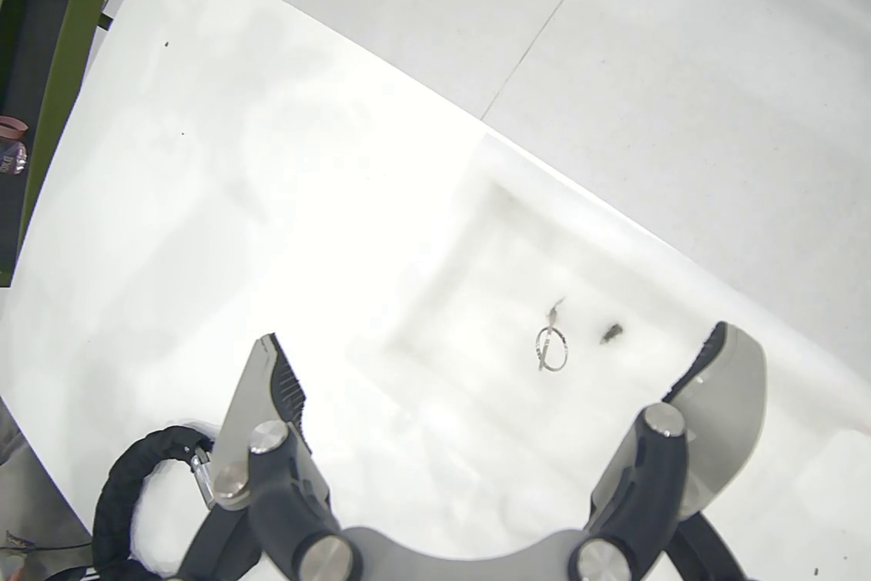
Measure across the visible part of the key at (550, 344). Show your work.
Real size ≈ 3.8 cm
Endpoints: (548, 312), (553, 372)
Apparent size = √((553 − 548)² + (372 − 312)²) = 60 px
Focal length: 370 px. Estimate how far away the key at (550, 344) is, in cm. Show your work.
Depth = focal length × real size / apparent size = 370 × 3.8 / 60 = 23.4 cm
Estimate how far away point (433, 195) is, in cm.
25.9
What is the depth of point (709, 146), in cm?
76.9
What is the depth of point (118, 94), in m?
0.339
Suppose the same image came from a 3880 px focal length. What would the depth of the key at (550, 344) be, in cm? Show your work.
Depth = focal length × real size / apparent size = 3880 × 3.8 / 60 = 245.7 cm
